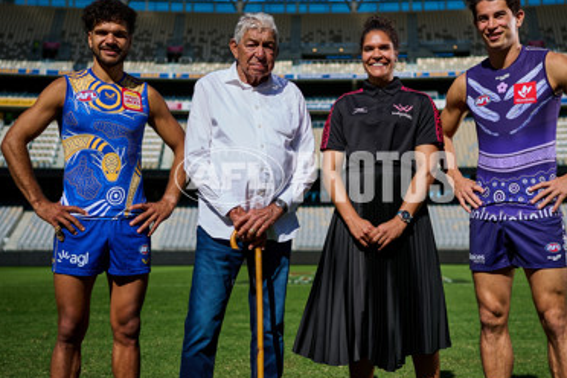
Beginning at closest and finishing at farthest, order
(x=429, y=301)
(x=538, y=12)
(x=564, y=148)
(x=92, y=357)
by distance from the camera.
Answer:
(x=429, y=301) < (x=92, y=357) < (x=564, y=148) < (x=538, y=12)

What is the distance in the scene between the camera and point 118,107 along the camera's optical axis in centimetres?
388

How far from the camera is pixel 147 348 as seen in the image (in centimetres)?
707

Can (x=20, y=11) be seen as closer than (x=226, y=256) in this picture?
No

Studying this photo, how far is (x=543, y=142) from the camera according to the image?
12.0ft

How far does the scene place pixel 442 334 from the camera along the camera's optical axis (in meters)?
3.65

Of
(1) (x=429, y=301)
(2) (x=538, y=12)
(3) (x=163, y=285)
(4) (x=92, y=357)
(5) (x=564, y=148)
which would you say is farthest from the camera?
(2) (x=538, y=12)

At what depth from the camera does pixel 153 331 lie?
327 inches

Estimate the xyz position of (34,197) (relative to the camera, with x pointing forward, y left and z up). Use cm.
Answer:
(375, 157, -5)

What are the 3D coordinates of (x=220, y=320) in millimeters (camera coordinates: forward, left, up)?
(3808, 406, -856)

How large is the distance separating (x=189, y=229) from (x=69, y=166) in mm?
27337

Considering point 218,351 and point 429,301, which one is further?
point 218,351

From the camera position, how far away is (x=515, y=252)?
3664mm

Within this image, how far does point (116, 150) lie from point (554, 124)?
9.46 feet

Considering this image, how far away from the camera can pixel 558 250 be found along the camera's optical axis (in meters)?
3.53

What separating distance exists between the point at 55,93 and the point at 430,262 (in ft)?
8.72

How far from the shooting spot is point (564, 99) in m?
32.7

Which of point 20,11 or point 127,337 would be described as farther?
point 20,11

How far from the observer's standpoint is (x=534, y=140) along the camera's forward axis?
12.1 feet

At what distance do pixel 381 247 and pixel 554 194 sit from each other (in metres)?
1.13

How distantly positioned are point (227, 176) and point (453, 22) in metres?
38.8

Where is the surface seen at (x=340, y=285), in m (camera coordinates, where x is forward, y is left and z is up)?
(3.75, -0.37, -0.63)

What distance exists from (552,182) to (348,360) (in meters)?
1.72
